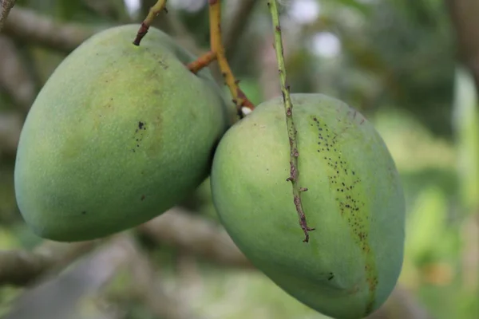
Q: What gripper opening do I need for the unripe mango at column 116, row 136 (centimeters)?
A: 7.5 cm.
Q: Can you estimate how wide the mango stem at column 201, row 61 actually is (centimeters)?
A: 0.5 cm.
Q: Estimate the distance that separates the unripe mango at column 116, row 136 and the mango stem at column 201, row 61. Use centimeters.
A: 6.1 cm.
